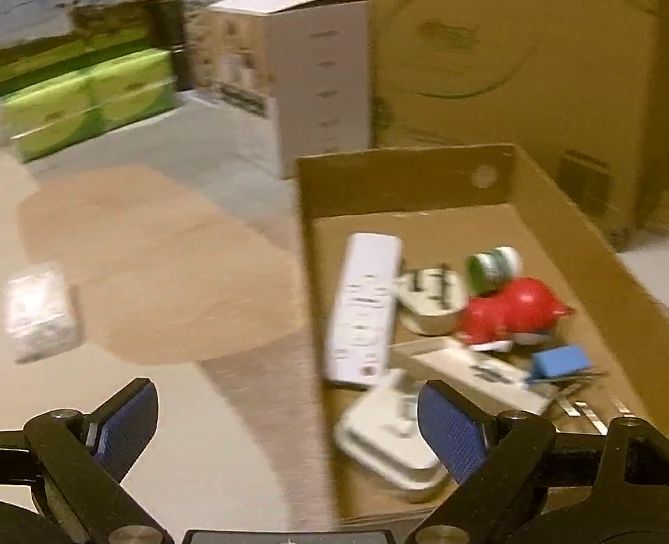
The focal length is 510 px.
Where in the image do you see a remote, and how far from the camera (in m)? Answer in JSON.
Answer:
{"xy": [363, 311], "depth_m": 0.358}

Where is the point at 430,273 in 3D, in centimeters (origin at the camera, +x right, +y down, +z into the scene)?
(7.1, 0.1, 37.8)

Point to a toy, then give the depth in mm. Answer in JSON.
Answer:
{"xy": [514, 311], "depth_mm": 323}

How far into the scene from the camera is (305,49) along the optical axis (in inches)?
19.47

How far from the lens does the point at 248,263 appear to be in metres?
0.43

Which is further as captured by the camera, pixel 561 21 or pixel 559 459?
pixel 561 21

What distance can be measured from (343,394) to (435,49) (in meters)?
0.35

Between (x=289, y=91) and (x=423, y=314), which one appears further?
(x=289, y=91)

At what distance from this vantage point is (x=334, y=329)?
1.137 feet

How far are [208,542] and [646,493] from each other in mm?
62

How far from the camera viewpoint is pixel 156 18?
739 millimetres

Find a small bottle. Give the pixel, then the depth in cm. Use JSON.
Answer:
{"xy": [493, 266], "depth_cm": 37.5}

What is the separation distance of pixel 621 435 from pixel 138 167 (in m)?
0.61

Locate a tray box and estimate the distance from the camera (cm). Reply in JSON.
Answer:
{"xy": [639, 311], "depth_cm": 29.5}

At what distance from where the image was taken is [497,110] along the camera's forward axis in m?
0.46

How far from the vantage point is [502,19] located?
410 millimetres

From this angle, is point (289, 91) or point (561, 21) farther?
point (289, 91)

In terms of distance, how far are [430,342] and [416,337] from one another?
0.72 inches

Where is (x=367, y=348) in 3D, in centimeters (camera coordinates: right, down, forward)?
(2.1, 4.9, 33.4)

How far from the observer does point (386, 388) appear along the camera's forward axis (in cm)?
28.5

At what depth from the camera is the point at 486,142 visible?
0.49m

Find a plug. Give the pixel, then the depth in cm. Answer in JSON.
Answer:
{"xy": [430, 301], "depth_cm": 35.7}
